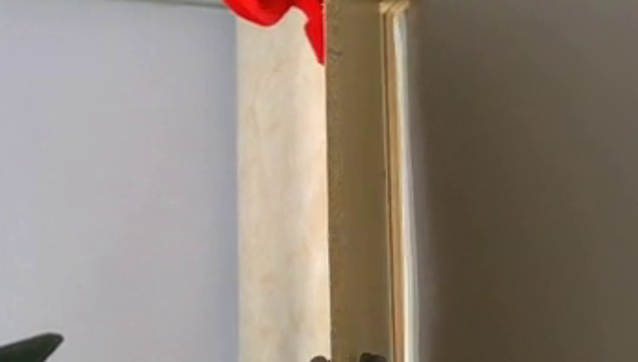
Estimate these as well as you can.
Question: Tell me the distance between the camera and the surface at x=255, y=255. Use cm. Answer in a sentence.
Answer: It's about 83.6 centimeters away.

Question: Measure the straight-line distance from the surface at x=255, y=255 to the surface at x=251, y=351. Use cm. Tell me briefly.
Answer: 10.3 centimeters or so.

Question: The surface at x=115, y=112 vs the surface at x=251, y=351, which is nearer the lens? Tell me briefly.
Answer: The surface at x=251, y=351, I think.

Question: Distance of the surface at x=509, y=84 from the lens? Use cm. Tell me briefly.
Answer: About 33.2 centimeters.

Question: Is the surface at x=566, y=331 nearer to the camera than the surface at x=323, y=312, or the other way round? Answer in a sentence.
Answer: The surface at x=566, y=331 is closer to the camera.

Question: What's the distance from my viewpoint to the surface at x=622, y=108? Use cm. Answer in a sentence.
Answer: It's 25.9 centimeters away.

